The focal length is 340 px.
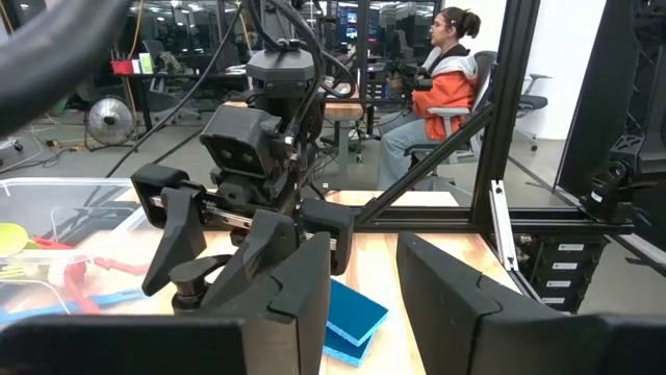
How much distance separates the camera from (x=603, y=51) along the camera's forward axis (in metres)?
2.34

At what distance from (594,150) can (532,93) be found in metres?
1.60

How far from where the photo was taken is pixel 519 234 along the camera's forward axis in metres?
0.63

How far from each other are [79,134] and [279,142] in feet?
16.24

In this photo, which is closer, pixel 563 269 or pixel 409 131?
pixel 563 269

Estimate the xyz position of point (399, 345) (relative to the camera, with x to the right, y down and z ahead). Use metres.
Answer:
(0.075, 0.183, 0.397)

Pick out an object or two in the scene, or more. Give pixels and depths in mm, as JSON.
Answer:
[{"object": "table", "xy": [390, 197], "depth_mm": 614}]

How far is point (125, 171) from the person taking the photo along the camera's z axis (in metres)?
3.20

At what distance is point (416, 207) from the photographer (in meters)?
0.68

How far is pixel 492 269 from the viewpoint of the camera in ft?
1.74

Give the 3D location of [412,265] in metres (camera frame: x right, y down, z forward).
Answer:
(0.021, 0.020, 0.090)

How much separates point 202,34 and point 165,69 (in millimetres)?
673

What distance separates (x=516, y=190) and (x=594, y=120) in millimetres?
785

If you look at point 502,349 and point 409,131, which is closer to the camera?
point 502,349

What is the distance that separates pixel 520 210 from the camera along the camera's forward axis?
0.67 meters

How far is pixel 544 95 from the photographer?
3.67 metres

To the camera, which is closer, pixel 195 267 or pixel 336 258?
pixel 195 267

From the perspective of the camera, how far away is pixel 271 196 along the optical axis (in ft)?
0.87
